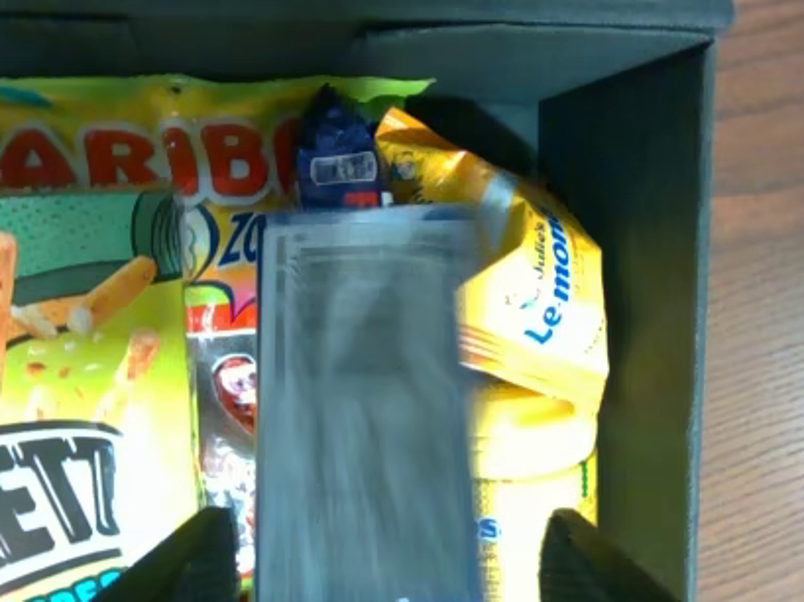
The gap from the gripper tips to the box near (x=565, y=46) is around 11.0 centimetres.
